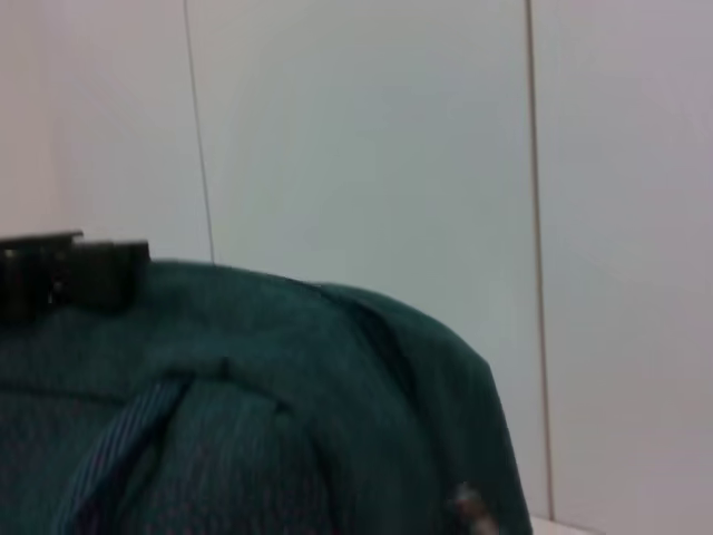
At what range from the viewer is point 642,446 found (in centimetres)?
42.2

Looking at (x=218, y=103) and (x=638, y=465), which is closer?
(x=638, y=465)

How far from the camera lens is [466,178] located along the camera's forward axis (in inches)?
19.03

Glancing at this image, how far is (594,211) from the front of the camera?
42.3 cm

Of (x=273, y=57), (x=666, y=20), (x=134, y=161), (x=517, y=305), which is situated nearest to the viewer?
(x=666, y=20)

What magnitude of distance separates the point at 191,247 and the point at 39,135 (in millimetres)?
362

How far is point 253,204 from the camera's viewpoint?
65.4cm

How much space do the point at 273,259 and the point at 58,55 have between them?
45.8cm

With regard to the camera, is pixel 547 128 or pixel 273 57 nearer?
pixel 547 128

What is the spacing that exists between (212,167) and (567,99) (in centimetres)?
38.7

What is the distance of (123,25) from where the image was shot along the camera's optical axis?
75.8 centimetres

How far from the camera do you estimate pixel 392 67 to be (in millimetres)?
514

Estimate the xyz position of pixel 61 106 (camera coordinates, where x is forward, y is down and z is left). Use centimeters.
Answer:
(88.1, -21.2, 39.1)

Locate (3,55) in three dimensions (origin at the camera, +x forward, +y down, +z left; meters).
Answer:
(0.971, -0.307, 0.514)

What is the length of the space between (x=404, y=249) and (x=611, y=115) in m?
0.185

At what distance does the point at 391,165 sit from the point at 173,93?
1.015 feet

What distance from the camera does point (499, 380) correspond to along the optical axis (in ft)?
1.594

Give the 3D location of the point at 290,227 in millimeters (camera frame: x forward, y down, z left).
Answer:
(621, -39, 68)

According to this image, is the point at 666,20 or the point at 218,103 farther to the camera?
the point at 218,103

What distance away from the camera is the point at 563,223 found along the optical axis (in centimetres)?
43.8

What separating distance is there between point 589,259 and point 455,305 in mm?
112

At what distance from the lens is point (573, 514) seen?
1.506 ft

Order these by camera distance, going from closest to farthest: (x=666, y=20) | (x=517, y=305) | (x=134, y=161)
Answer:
(x=666, y=20) → (x=517, y=305) → (x=134, y=161)
